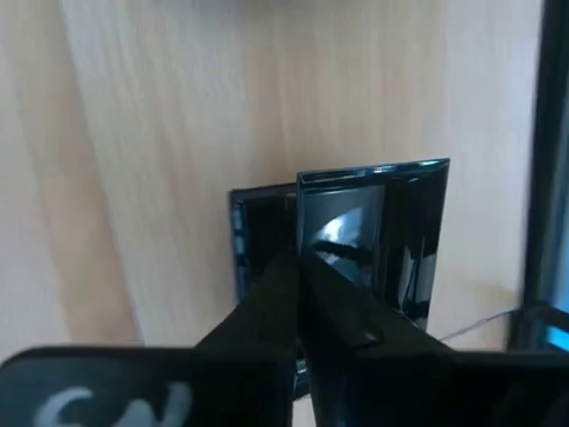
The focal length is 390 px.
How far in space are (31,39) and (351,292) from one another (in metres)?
0.147

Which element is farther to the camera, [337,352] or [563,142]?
[563,142]

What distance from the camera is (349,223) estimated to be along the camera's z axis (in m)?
0.131

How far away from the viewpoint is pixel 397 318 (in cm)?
7.2

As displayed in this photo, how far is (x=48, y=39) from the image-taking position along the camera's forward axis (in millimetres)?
140

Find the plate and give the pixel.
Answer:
(377,237)

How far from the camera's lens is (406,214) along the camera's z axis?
0.461ft

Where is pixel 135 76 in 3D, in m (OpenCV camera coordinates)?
(-0.062, -0.057, 0.155)

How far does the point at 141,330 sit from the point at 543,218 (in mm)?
253

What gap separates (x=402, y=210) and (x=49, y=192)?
13.7 cm

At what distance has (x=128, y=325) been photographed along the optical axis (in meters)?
0.174

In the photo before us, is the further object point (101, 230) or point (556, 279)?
point (556, 279)

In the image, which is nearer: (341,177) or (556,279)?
(341,177)

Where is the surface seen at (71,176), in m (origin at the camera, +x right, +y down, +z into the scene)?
(-0.088, -0.015, 0.153)

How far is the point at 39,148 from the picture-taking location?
146mm

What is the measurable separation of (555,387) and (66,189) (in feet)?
0.541

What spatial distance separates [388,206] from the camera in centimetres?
13.7

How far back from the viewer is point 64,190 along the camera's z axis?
0.152m
